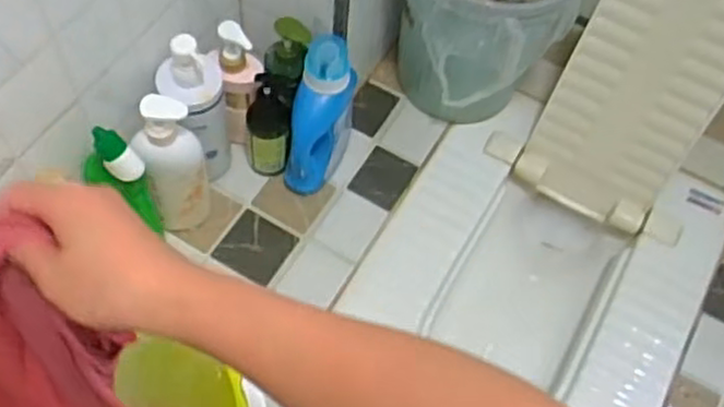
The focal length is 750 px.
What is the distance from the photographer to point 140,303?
0.364m

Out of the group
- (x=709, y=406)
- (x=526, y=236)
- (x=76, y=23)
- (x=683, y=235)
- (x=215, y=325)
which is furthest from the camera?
(x=526, y=236)

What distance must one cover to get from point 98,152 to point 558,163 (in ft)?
2.293

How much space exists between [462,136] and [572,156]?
17.5 cm

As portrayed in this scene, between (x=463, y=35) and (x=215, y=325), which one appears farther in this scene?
(x=463, y=35)

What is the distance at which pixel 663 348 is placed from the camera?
3.491ft

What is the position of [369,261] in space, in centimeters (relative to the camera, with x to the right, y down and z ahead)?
(1.0, 8.3, 106.9)

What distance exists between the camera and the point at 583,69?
112.7 cm

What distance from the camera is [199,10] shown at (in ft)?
3.280

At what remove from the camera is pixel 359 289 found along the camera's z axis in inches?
40.93

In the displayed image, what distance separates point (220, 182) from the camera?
1.131 m

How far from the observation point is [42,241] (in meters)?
0.392

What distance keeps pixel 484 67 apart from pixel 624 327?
1.432 feet

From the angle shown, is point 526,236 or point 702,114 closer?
point 702,114

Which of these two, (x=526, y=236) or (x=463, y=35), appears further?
(x=526, y=236)

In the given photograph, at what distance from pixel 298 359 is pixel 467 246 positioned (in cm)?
79.6

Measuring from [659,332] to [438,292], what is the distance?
32.4 cm

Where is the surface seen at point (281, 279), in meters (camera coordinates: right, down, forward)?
(-0.112, 0.106, 1.035)

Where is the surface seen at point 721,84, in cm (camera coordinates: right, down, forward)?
(48.6, -16.1, 103.6)

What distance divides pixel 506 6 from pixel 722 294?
0.533m

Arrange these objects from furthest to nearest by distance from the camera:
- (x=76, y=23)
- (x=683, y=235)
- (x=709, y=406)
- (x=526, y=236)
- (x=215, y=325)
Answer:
(x=526, y=236)
(x=683, y=235)
(x=709, y=406)
(x=76, y=23)
(x=215, y=325)

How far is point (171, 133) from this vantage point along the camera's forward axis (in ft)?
2.942

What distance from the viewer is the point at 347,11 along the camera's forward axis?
3.302 ft
